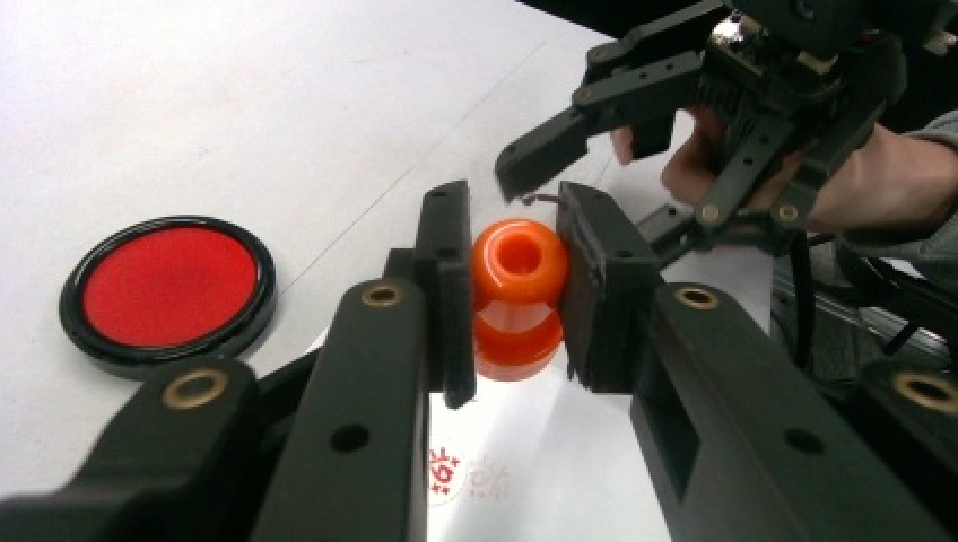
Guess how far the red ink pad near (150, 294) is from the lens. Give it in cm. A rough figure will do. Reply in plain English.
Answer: Seen from the camera, the red ink pad near (150, 294) lies at a depth of 17 cm.
